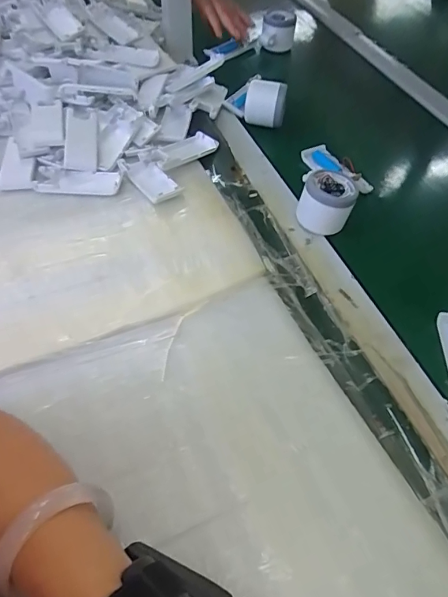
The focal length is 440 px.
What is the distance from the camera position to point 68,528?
24.7cm

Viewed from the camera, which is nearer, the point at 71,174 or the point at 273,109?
the point at 71,174

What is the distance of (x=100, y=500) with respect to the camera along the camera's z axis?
27.0 cm

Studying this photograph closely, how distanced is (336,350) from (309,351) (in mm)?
30

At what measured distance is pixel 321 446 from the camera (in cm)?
34.8

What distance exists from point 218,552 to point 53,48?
708 millimetres

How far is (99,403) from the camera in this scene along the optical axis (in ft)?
1.220

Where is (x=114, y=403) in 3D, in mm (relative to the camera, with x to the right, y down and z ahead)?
(-93, 89, 373)

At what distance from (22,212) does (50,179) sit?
0.183ft

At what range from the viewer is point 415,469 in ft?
1.138

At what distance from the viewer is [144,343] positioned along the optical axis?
0.406 m

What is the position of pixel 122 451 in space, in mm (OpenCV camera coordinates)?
(-80, 121, 347)

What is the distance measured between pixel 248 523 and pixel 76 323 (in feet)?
0.753

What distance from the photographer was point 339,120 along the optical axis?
1155mm

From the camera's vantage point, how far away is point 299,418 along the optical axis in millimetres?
364

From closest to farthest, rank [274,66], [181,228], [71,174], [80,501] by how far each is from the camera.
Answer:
[80,501]
[181,228]
[71,174]
[274,66]

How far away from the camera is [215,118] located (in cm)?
63.4

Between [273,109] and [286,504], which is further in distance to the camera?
[273,109]

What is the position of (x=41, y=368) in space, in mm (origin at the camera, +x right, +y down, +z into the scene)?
(-162, 62, 387)

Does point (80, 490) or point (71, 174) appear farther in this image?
point (71, 174)

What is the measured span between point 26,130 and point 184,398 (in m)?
0.424

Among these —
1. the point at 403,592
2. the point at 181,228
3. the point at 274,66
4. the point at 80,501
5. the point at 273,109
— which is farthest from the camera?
the point at 274,66

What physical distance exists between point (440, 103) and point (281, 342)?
0.836m
